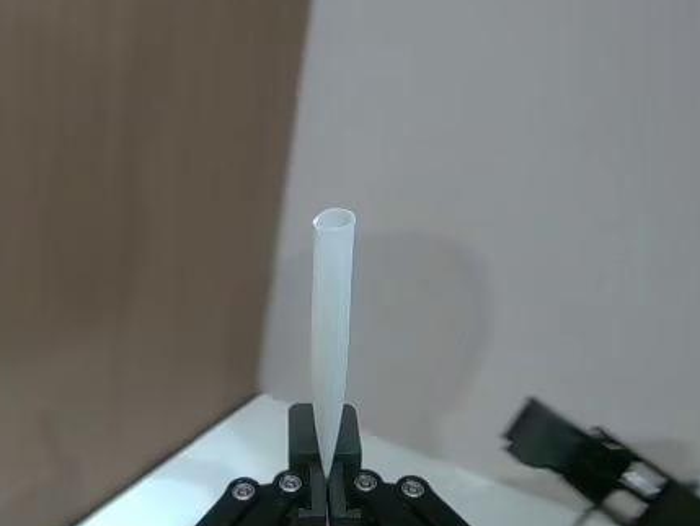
[request] how far is it point (677, 165) to point (268, 239)
Report lengths in inches.
[reply] ~17.3 in
[request] What distance separates point (695, 355) from the camera in inches?
[reply] 25.6 in from the camera.
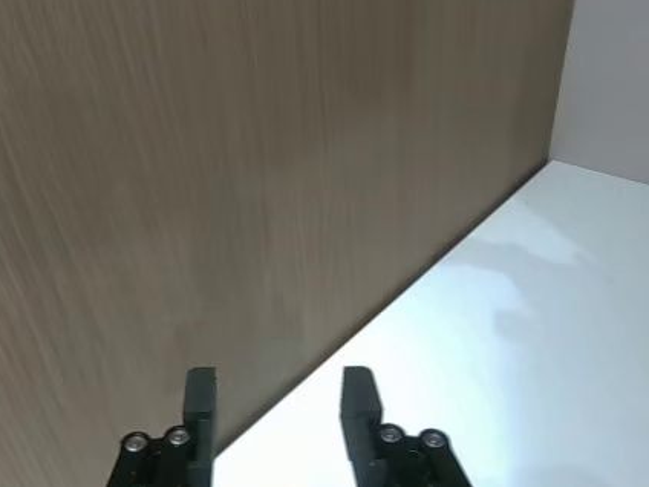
[request] how far is it point (323, 60) to point (26, 228)
Report lengths in inches.
[reply] ~8.2 in
[request] What distance separates point (286, 398) from the camera in inches?
[reply] 18.6 in from the camera.
